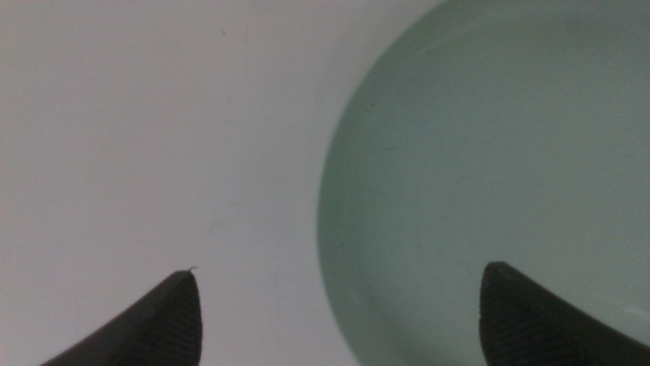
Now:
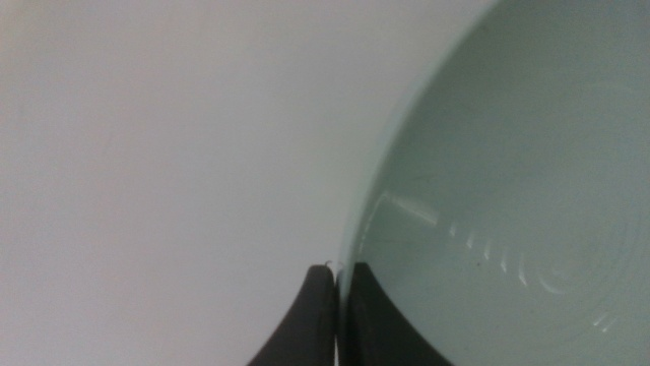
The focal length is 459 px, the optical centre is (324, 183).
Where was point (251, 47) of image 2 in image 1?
out of view
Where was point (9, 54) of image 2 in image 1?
out of view
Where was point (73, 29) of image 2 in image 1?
out of view
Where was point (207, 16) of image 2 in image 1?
out of view
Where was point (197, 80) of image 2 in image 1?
out of view
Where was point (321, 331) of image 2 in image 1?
on the gripper
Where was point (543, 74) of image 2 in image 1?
out of view
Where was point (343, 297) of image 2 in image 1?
on the gripper
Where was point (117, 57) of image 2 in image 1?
out of view
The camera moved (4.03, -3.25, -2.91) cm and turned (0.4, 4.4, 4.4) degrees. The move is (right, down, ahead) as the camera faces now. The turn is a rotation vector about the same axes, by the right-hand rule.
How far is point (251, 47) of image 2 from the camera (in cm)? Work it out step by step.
In image 1: out of view, so can't triangulate
Depth ~ 20.5 cm
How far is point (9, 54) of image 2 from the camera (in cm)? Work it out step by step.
In image 1: out of view, so can't triangulate
Depth ~ 19.3 cm
